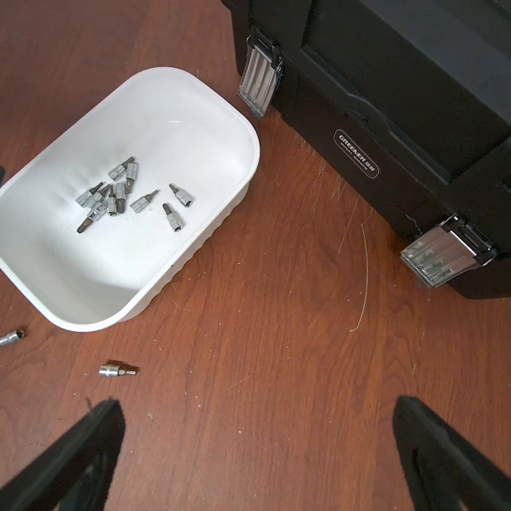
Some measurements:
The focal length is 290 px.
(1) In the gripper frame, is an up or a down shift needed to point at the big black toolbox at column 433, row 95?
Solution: up
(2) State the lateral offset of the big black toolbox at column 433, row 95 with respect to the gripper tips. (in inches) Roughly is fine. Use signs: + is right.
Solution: 5
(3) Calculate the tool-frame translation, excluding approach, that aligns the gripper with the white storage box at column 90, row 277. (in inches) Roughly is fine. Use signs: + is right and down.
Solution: [-7, 3]
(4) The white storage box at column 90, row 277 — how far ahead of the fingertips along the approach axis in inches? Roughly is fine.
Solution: 8
